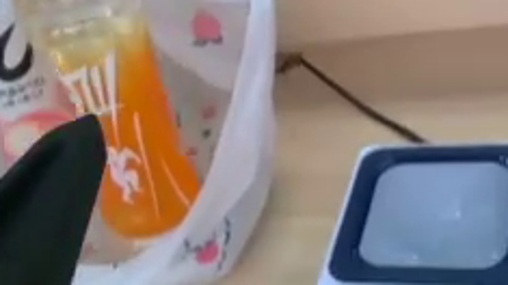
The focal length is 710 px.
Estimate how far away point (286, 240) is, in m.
0.403
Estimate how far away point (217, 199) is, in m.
0.376
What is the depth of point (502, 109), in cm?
47.7
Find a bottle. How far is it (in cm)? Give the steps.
Location: (83, 22)
Edges: (50, 59), (146, 24)
Size in pixels = sqrt((146 - 50)^2 + (59 - 24)^2) = 102 px
Real size: about 5.0 cm
Depth = focal length * real size / size in pixels = 710 * 5.0 / 102 = 34.8 cm
